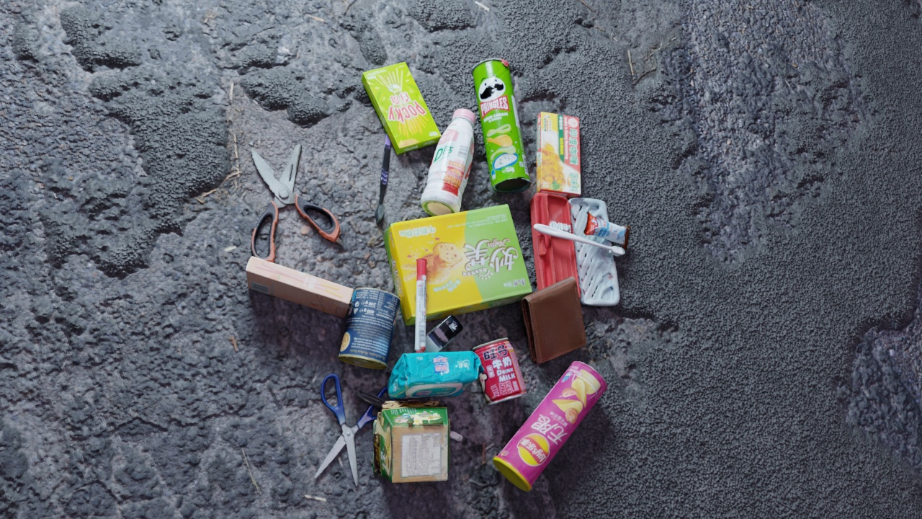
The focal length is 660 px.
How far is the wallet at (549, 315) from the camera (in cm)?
108.5
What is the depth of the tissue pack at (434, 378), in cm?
100.3
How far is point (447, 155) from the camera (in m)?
1.101
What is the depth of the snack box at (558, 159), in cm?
120.8
